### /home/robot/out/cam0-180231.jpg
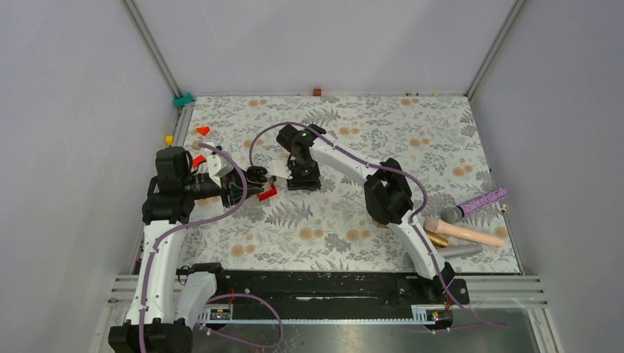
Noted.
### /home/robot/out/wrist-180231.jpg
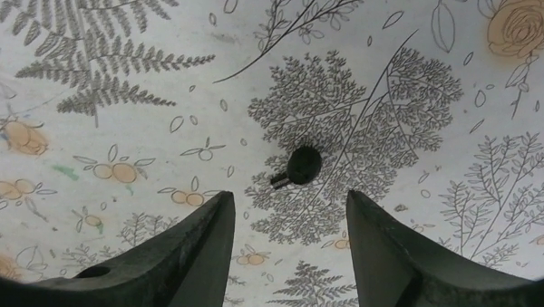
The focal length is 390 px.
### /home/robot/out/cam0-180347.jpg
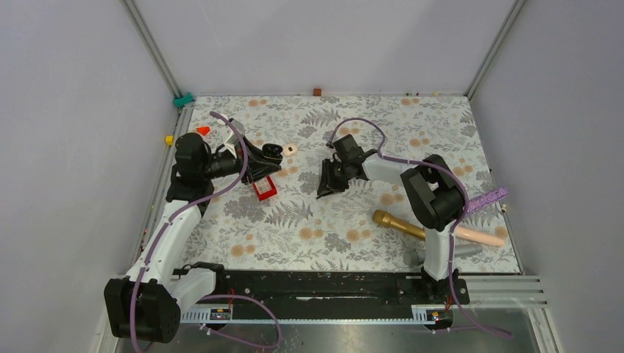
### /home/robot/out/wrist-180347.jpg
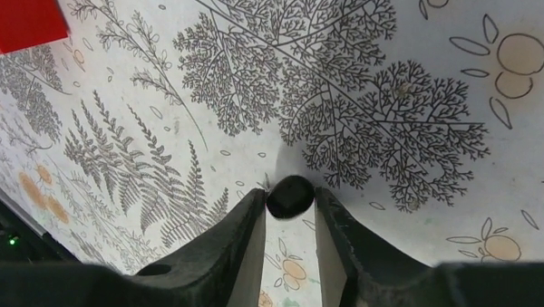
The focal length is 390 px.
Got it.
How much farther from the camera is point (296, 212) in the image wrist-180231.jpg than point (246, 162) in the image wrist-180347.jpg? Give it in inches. 1.7 inches.
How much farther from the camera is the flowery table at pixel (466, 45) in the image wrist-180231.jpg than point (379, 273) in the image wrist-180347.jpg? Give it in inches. 3.1 inches.
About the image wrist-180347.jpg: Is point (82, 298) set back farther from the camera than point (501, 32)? No.
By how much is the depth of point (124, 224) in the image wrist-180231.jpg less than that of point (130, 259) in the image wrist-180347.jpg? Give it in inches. 3.5 inches.
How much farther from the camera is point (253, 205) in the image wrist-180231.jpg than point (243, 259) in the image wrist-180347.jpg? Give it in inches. 4.6 inches.
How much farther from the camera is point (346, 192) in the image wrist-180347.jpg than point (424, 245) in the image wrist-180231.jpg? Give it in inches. 2.2 inches.
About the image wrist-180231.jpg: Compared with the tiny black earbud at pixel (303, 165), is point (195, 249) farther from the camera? No.
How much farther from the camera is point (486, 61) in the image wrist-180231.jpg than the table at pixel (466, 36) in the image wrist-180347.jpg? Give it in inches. 2.3 inches.
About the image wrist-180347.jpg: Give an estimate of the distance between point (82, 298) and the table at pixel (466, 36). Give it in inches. 3.9 inches.
